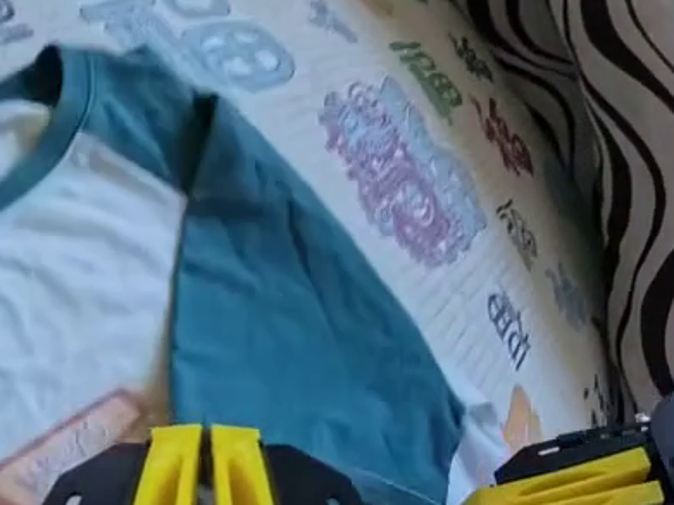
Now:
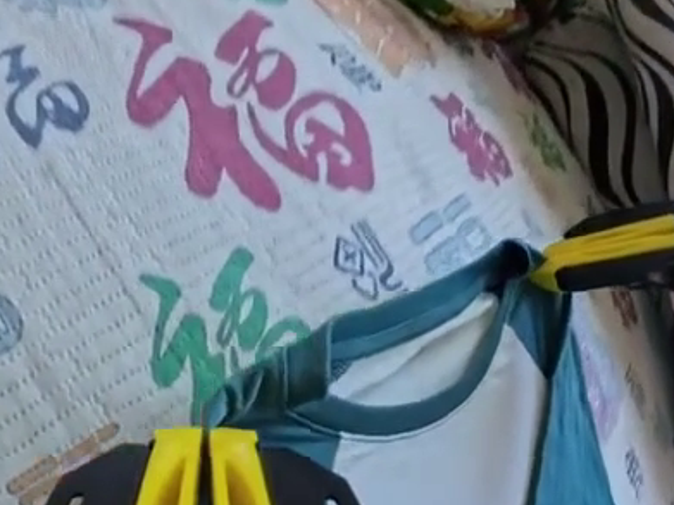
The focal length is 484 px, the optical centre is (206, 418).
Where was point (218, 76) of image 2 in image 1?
out of view
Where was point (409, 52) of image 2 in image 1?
out of view
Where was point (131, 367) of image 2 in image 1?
out of view
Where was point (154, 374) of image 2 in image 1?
out of view
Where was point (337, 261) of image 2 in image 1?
out of view
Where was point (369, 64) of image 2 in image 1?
out of view
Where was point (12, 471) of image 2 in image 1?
out of view
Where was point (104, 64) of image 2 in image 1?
out of view
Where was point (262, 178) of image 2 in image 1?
out of view
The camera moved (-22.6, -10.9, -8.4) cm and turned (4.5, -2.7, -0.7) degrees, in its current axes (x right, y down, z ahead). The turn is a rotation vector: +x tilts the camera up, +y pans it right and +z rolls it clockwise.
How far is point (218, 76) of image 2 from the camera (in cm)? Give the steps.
In image 1: out of view, so can't triangulate
Depth ≈ 29.6 cm
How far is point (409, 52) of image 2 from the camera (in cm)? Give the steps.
In image 1: out of view, so can't triangulate
Depth ≈ 42.0 cm
